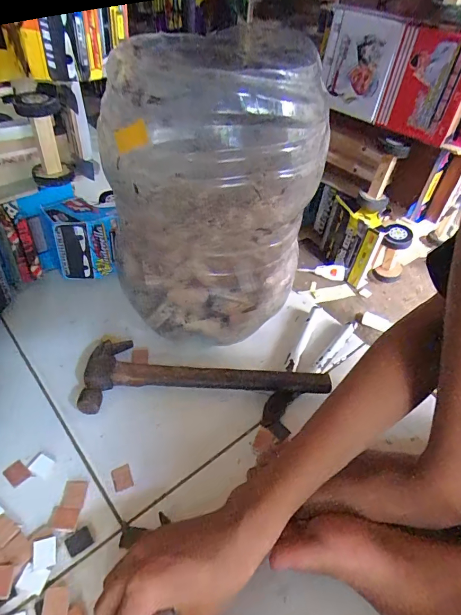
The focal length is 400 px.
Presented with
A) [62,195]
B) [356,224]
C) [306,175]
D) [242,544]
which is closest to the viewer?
[242,544]

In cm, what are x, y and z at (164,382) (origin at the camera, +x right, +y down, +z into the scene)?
(-8.1, 9.2, 48.5)

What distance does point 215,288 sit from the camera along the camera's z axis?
44.6 centimetres

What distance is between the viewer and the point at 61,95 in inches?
18.33

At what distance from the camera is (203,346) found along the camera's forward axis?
1.794ft

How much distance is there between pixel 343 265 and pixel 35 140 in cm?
62.0

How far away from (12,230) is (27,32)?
0.23 m

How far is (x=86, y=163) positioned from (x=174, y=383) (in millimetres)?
350

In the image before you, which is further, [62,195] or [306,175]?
[62,195]

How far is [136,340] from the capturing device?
54.8cm

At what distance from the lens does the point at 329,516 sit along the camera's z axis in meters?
0.38

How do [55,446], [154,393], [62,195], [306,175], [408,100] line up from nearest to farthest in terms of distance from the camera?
[306,175], [55,446], [154,393], [62,195], [408,100]

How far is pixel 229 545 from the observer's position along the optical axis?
0.31 metres

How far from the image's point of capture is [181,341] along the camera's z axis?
1.719 ft

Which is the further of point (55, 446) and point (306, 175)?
point (55, 446)

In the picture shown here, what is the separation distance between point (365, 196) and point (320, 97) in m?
0.47

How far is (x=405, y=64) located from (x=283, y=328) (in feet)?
1.61

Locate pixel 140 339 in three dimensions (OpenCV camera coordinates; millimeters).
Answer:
(-125, 44, 546)

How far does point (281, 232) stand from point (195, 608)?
341 millimetres

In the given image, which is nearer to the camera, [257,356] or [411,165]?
[257,356]

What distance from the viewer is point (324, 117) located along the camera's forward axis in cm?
38.2

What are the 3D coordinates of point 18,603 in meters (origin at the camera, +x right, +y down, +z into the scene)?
(-0.179, 0.250, 0.334)

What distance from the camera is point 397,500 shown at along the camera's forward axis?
0.36 m
